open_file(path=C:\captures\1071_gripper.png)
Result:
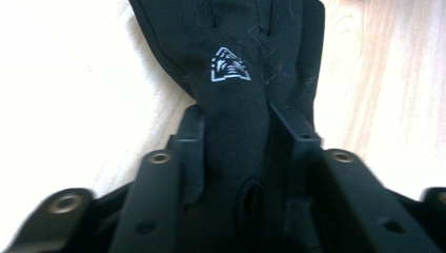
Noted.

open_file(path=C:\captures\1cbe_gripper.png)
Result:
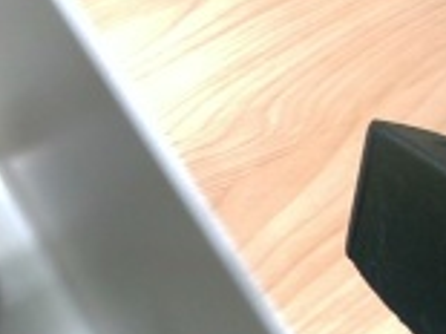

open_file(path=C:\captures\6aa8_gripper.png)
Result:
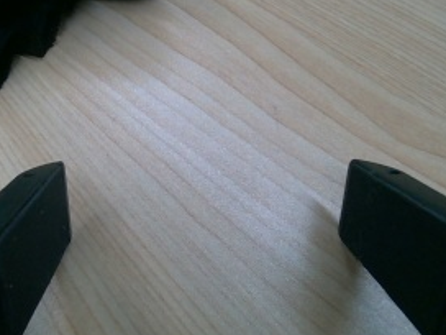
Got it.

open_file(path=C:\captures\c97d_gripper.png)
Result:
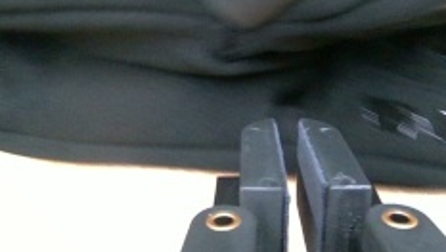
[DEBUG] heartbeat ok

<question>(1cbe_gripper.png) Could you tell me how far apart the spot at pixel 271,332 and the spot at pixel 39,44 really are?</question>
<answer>I'd say 92 mm.</answer>
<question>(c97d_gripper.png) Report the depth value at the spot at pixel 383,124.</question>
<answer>That's 125 mm.</answer>
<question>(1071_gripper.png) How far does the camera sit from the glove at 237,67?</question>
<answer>Around 97 mm.</answer>
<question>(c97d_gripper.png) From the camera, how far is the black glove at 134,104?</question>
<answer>The black glove at 134,104 sits about 133 mm away.</answer>
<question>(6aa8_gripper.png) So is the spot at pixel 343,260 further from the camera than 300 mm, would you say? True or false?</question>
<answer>False.</answer>
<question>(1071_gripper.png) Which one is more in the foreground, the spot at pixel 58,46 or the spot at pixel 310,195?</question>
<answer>The spot at pixel 310,195, it seems.</answer>
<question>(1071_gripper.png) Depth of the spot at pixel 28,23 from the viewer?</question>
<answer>Approximately 108 mm.</answer>
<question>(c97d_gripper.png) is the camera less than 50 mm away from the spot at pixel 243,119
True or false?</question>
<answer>False.</answer>
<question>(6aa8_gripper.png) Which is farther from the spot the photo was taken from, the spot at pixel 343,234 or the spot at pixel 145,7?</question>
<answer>The spot at pixel 145,7 is the more distant one.</answer>
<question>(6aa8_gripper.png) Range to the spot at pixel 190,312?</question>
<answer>93 mm, roughly.</answer>
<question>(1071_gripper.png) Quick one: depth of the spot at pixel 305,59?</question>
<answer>Approximately 129 mm.</answer>
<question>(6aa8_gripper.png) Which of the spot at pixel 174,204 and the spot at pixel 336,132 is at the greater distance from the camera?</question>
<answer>The spot at pixel 336,132 is farther.</answer>
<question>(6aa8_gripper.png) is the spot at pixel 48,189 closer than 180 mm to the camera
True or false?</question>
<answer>True.</answer>
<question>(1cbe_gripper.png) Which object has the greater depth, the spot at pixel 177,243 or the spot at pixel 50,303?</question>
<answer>The spot at pixel 50,303, it's more distant.</answer>
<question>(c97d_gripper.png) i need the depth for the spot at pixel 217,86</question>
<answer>Maybe 134 mm.</answer>
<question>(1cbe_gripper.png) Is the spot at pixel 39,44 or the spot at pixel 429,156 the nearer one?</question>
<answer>That would be the spot at pixel 429,156.</answer>
